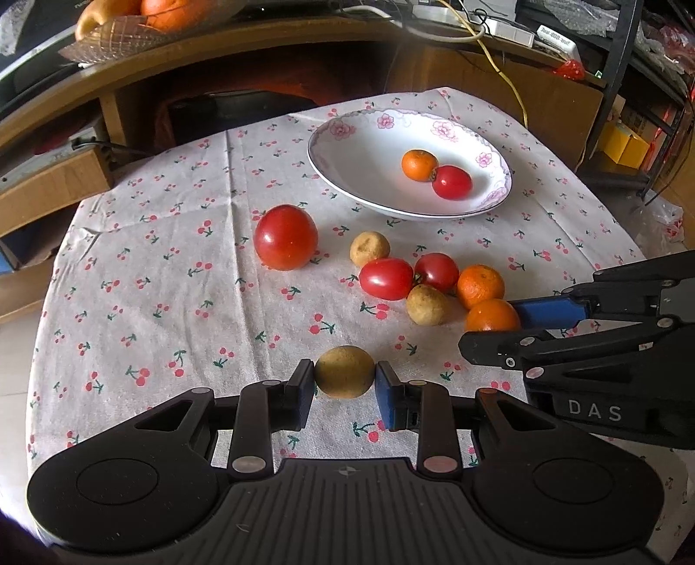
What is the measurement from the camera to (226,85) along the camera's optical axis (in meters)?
0.342

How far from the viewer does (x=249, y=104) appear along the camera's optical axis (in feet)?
1.261

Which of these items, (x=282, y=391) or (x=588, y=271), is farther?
(x=588, y=271)

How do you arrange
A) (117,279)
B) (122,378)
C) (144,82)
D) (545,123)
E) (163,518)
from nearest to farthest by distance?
(163,518) → (122,378) → (117,279) → (144,82) → (545,123)

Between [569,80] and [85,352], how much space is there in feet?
2.477

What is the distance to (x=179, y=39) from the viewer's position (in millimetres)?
231

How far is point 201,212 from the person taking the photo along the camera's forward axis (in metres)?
0.255

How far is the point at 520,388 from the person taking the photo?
0.578 feet

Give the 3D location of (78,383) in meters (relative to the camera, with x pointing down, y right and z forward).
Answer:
(0.060, -0.180, 0.157)

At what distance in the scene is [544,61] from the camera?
365mm

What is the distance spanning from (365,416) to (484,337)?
0.075 m

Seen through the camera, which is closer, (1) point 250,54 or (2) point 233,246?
(2) point 233,246

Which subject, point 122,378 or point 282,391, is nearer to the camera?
point 282,391

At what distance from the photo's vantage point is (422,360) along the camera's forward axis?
0.187m

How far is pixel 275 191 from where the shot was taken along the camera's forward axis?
0.894 ft

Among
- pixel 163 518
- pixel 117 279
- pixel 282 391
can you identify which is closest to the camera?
pixel 163 518

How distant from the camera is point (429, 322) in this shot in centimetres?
18.9

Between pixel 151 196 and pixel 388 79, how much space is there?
0.426m

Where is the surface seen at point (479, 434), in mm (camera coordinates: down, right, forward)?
(41, 38, 82)

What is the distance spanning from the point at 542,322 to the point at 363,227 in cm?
15.0

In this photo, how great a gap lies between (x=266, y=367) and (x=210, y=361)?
0.035m

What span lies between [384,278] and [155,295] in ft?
0.526

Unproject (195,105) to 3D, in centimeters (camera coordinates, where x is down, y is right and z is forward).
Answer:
(-24.7, -20.0, 34.2)
